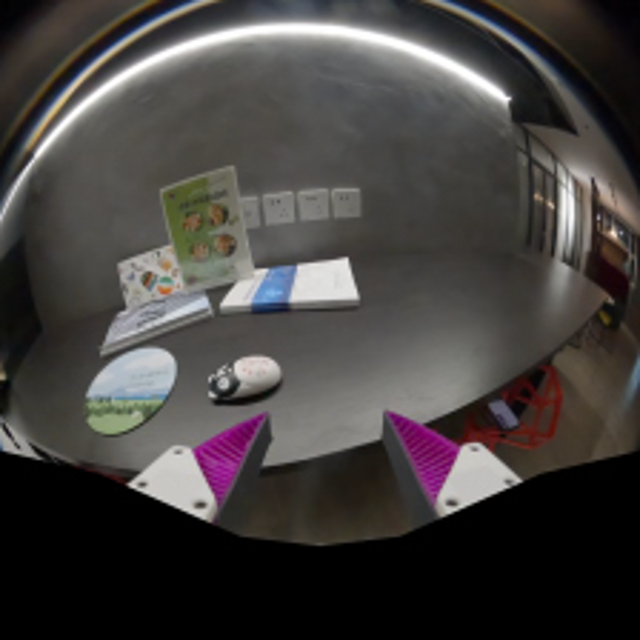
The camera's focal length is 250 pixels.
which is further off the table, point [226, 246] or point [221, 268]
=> Point [226, 246]
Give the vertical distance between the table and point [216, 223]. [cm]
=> About 18.7 centimetres
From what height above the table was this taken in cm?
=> About 23.5 centimetres
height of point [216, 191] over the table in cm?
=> About 27.3 centimetres
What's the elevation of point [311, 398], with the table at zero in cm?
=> About 0.0 centimetres
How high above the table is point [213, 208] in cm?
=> About 22.8 centimetres
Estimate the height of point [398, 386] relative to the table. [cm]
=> About 0.0 centimetres
